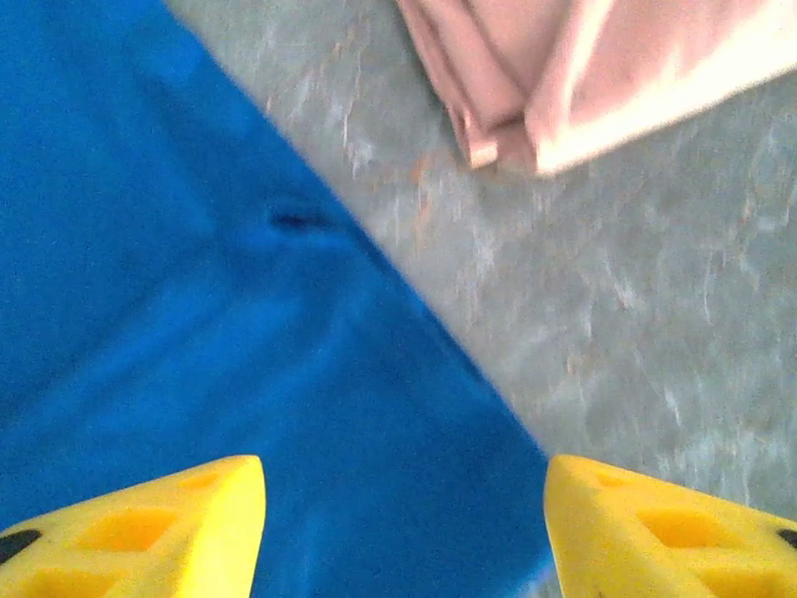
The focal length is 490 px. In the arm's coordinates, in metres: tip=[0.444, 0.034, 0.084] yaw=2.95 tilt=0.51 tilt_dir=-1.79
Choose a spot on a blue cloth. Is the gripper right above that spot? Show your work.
Blue cloth: at (201, 310)
Where the gripper would land: (401, 414)
Error right in the image ≈ -0.065 m
Error up in the image ≈ 0.034 m
Image right, in the arm's axes = (cos(yaw), sin(yaw)) = (cos(2.95), sin(2.95)) = (-0.982, 0.190)
Image up, in the arm's axes = (-sin(yaw), cos(yaw)) = (-0.190, -0.982)
Move = error right · image right + error up · image up = -0.065 · (-0.982, 0.190) + 0.034 · (-0.190, -0.982) = (0.057, -0.046) m
Goal = tip + move = (0.444, 0.034) + (0.057, -0.046) = (0.501, -0.012) m
Distance to move = √(0.057² + (-0.046)²) = 0.073 m
Lined up (within 0.02 m)? 0.073 ≥ 0.02, so no
